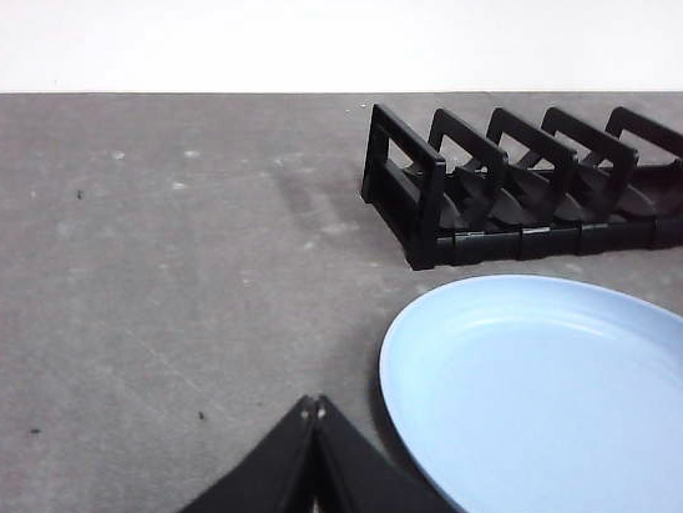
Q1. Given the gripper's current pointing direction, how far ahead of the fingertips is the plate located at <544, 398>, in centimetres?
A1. 14.1cm

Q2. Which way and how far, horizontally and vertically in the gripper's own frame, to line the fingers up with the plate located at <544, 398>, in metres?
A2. right: 0.118m / down: 0.078m

